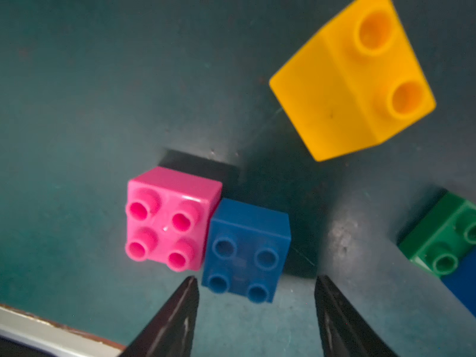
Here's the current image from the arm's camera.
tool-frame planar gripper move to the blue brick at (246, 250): left: 0.2 cm / up: 2.9 cm
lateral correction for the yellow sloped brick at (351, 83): right: 2.6 cm
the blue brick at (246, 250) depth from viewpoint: 7.7 cm
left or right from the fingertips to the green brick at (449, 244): right
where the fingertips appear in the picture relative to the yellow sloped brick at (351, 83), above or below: below
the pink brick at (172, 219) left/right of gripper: left
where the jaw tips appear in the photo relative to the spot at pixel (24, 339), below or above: above
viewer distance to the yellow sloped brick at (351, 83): 5.3 cm
